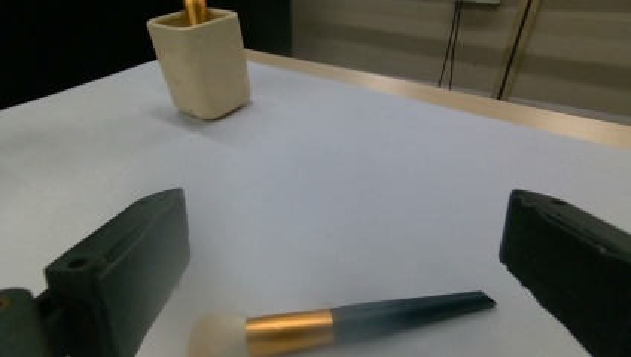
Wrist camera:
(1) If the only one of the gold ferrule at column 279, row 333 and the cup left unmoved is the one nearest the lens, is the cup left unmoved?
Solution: no
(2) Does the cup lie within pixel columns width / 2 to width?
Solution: no
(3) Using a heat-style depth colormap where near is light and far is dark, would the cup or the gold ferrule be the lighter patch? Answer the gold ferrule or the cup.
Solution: the gold ferrule
